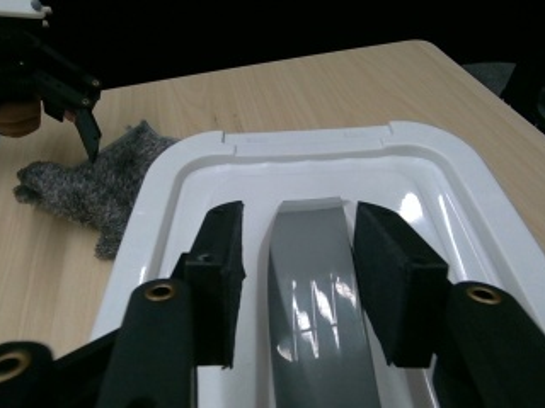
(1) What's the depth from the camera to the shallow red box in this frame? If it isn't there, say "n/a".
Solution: n/a
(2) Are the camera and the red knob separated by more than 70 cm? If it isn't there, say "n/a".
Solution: n/a
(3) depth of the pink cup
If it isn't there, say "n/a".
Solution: n/a
